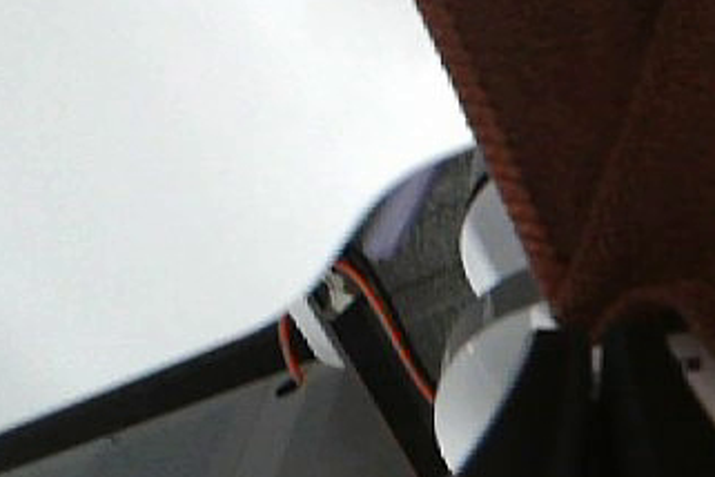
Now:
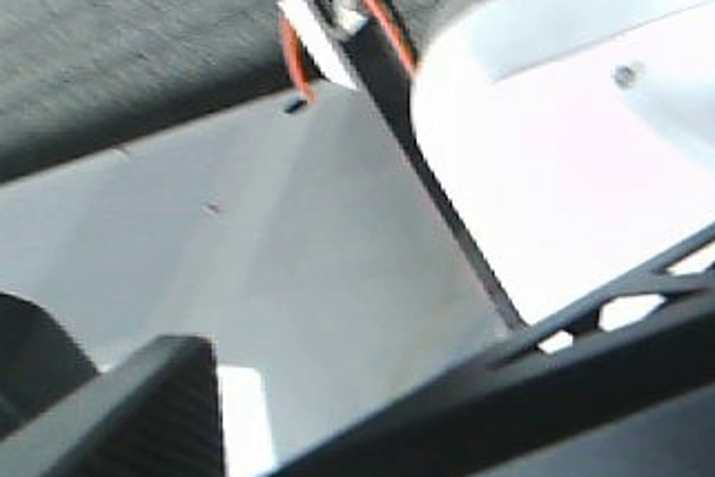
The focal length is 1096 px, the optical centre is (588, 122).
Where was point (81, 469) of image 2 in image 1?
on the gripper
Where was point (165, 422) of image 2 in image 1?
on the gripper
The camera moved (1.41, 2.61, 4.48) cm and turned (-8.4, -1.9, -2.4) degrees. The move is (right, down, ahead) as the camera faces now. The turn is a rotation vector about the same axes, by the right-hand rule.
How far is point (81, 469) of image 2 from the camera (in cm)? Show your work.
Same point in image 1: it moves with the camera, so can't triangulate
Estimated depth ~ 8.9 cm
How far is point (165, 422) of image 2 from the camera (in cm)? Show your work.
Same point in image 1: it moves with the camera, so can't triangulate
Estimated depth ~ 10.3 cm
